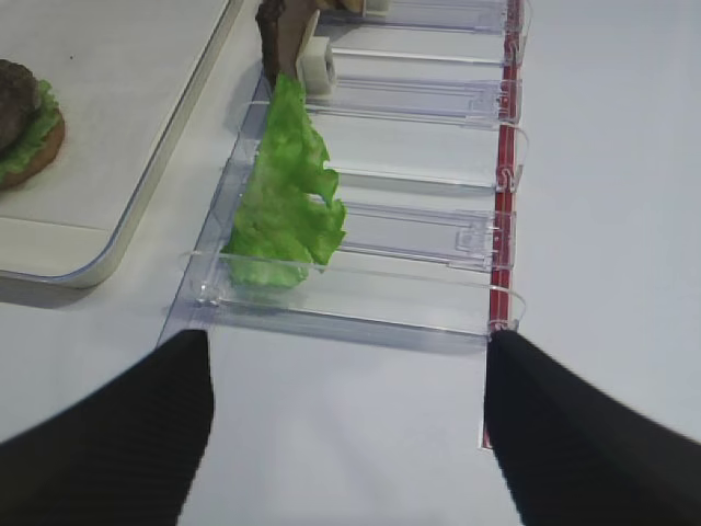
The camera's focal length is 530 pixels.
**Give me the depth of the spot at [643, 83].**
38.6 cm

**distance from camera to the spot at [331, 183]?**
25.0 cm

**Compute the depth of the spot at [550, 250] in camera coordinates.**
32.0 cm

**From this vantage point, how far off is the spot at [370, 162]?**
36.5 cm

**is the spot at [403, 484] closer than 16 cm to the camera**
no

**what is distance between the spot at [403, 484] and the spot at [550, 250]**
15.8 cm

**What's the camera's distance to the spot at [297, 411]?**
27.9 cm

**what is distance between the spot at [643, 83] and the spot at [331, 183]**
27.2 cm

